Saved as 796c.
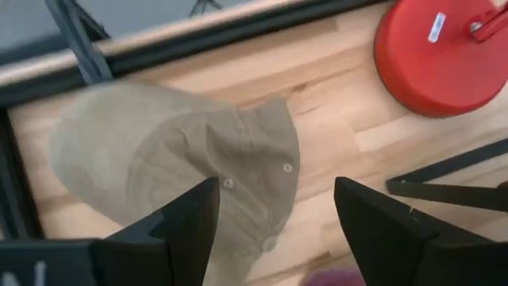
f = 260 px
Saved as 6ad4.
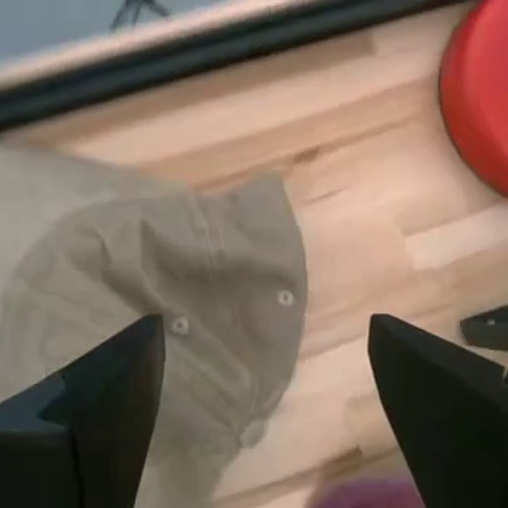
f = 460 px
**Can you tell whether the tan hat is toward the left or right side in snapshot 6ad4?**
left

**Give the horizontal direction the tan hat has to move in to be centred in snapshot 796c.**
right

